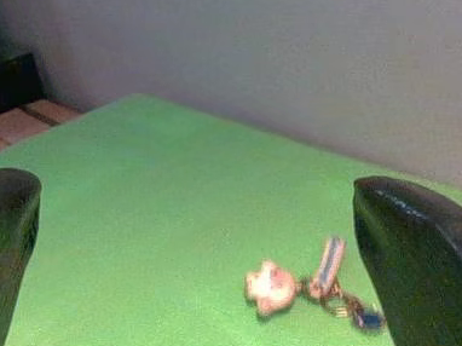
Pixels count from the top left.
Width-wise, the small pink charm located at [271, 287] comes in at 33 mm.
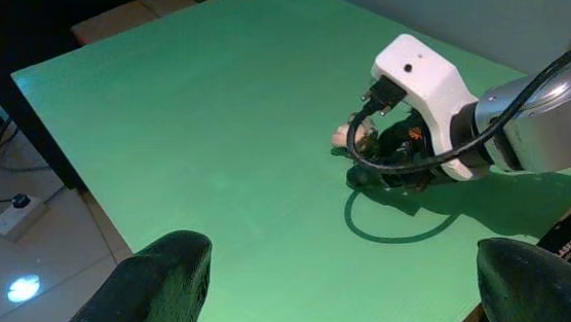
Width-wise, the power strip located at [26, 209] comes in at 74 mm.
